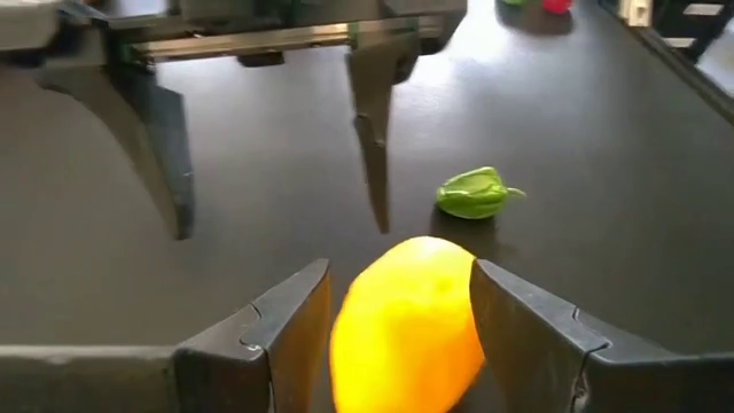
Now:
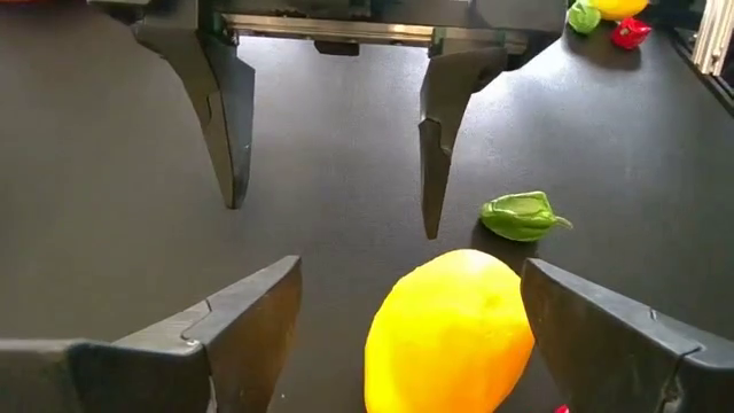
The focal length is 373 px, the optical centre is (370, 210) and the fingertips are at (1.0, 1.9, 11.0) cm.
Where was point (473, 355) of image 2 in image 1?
[430, 342]
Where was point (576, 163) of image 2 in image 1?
[523, 133]
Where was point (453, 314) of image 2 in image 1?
[407, 305]
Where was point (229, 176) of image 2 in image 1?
[171, 207]
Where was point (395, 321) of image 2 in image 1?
[356, 319]
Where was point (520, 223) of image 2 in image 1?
[473, 201]
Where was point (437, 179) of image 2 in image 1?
[377, 173]
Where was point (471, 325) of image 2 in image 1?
[425, 313]
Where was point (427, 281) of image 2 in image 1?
[382, 275]
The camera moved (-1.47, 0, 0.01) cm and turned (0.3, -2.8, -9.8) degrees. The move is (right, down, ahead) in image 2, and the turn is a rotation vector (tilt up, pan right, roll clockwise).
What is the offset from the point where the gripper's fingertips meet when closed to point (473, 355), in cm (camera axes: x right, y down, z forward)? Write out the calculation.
Match in image 1: (430, 342)
Lens distortion: small
Corrected for the turn = (430, 342) rotated by (-0.3, 2.8, 9.8) degrees = (425, 355)
Disparity in x = 425 − 473 = -48 px
Pixels from centre = 425 − 370 = 55 px
Depth = (focal length × move right − pixels from centre × move ahead) ÷ disparity = (373 × (-1.47) − 55 × 0.01) ÷ (-48) = (-548.31 − 0.55) ÷ (-48) = -548.86 ÷ (-48) = 11.4 cm
Right of the camera = (x − centre x) × depth ÷ focal length = (473 − 370) × 11.4 ÷ 373 = 3.1 cm
Down from the camera = (y − centre y) × depth ÷ focal length = (355 − 210) × 11.4 ÷ 373 = 4.4 cm
Offset = (right, down, depth) − fingertips = (3.1, 4.4, 11.4) − (1.0, 1.9, 11.0) = (2.1, 2.5, 0.4) cm
Between the fingers? no
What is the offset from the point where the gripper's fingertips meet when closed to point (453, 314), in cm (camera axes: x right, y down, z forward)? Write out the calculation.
Match in image 1: (407, 305)
Lens distortion: small
Corrected for the turn = (407, 305) rotated by (-0.3, 2.8, 9.8) degrees = (408, 314)
Disparity in x = 408 − 453 = -45 px
Pixels from centre = 408 − 370 = 38 px
Depth = (focal length × move right − pixels from centre × move ahead) ÷ disparity = (373 × (-1.47) − 38 × 0.01) ÷ (-45) = (-548.31 − 0.38) ÷ (-45) = -548.69 ÷ (-45) = 12.2 cm
Right of the camera = (x − centre x) × depth ÷ focal length = (453 − 370) × 12.2 ÷ 373 = 2.7 cm
Down from the camera = (y − centre y) × depth ÷ focal length = (314 − 210) × 12.2 ÷ 373 = 3.4 cm
Offset = (right, down, depth) − fingertips = (2.7, 3.4, 12.2) − (1.0, 1.9, 11.0) = (1.7, 1.5, 1.2) cm
Between the fingers? no
